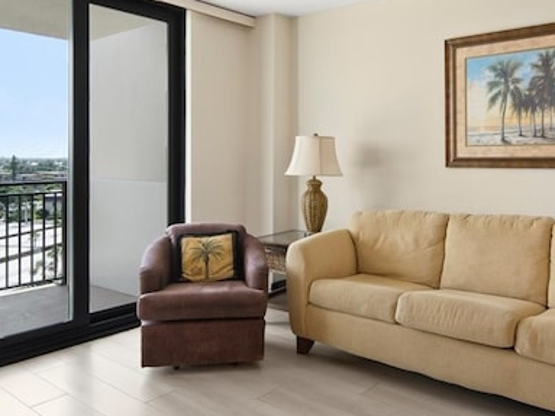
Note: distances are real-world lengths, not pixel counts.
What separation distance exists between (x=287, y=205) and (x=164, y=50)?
5.65ft

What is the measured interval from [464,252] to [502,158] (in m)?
0.72

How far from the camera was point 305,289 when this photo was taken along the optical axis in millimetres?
3213

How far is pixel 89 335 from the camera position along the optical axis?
12.1 ft

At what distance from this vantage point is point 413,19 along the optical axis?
3.64m

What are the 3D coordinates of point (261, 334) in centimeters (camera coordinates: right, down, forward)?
(-9, 74, 309)

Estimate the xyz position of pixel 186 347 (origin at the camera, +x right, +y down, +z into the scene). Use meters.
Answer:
(-0.52, 0.80, 3.04)

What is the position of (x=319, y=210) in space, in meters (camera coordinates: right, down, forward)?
(0.33, 0.01, 3.90)

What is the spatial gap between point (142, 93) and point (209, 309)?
2.33 metres

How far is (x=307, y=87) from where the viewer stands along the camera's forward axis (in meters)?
4.37

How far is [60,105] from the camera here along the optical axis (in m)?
3.50

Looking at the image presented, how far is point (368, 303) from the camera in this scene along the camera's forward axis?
2.92 meters

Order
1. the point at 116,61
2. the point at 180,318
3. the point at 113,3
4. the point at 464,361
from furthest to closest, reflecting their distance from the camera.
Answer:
the point at 116,61 > the point at 113,3 > the point at 180,318 > the point at 464,361

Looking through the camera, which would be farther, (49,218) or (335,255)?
(49,218)

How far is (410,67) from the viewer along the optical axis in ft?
12.1

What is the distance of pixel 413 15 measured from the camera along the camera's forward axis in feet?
11.9

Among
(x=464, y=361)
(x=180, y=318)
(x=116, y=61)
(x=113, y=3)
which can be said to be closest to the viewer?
(x=464, y=361)

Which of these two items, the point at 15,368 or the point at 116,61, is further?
the point at 116,61

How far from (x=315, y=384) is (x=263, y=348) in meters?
0.39

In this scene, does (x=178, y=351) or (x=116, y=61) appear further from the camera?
(x=116, y=61)

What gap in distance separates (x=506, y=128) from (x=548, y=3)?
32.9 inches

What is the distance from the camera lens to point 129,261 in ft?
15.1

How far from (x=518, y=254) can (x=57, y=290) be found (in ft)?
10.9
